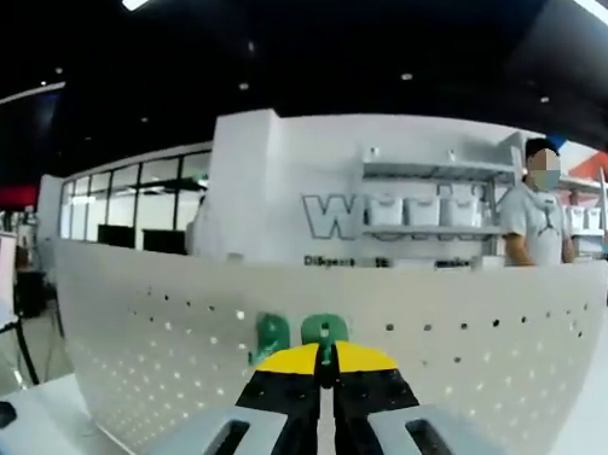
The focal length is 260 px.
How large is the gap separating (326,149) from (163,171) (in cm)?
288.3

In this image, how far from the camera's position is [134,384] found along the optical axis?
21.0cm

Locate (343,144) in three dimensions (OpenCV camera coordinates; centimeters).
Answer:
(42.8, -91.5, 268.5)

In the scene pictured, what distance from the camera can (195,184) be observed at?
144.61 inches

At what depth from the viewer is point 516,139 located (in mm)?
1808

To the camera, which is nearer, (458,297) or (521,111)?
(458,297)

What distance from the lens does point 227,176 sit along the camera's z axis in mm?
2733

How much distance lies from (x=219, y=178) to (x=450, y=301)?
288.1 centimetres

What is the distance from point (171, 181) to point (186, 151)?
0.571 metres

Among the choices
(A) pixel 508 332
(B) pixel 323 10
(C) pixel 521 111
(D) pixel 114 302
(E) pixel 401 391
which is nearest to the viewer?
(E) pixel 401 391

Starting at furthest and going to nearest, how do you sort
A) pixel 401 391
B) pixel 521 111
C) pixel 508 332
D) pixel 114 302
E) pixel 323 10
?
pixel 521 111
pixel 323 10
pixel 114 302
pixel 508 332
pixel 401 391

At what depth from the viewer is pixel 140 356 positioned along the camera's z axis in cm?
20.5

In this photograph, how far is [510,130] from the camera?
2.191m

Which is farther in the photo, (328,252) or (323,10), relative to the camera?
(328,252)

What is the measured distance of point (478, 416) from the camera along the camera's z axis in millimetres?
125

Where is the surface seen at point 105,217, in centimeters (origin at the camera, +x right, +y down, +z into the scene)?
(-395.0, -17.2, 396.4)

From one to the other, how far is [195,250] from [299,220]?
116.9 centimetres

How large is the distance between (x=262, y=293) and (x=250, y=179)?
262.2 centimetres

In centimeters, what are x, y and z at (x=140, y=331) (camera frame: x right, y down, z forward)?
(-16.6, 10.4, 20.5)

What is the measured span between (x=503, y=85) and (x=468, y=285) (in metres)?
2.783

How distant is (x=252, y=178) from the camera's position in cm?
267.4

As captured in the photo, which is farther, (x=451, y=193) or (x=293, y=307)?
(x=451, y=193)

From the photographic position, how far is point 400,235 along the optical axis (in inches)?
97.00
